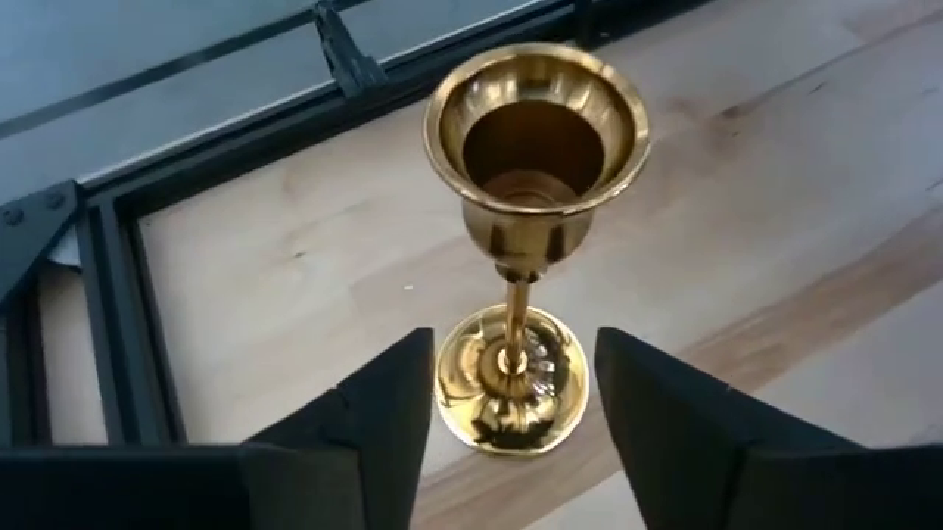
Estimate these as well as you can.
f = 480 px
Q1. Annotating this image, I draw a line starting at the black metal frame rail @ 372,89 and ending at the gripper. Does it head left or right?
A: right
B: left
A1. A: right

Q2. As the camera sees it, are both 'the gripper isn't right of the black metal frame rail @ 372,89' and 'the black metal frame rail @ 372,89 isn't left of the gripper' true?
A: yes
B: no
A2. B: no

